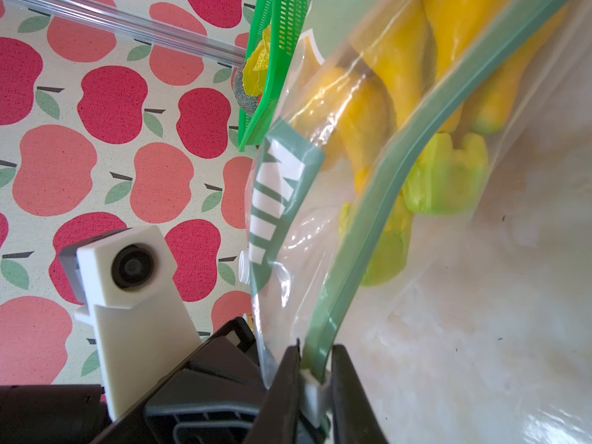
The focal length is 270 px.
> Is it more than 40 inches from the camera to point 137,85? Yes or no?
No.
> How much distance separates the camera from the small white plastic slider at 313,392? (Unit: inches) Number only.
3.3
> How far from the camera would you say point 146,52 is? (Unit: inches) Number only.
27.2
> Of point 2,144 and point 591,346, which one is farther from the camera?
point 2,144
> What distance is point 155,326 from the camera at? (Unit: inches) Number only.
5.1
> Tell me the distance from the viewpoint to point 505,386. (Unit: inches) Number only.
5.7
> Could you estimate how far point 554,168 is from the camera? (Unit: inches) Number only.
5.0
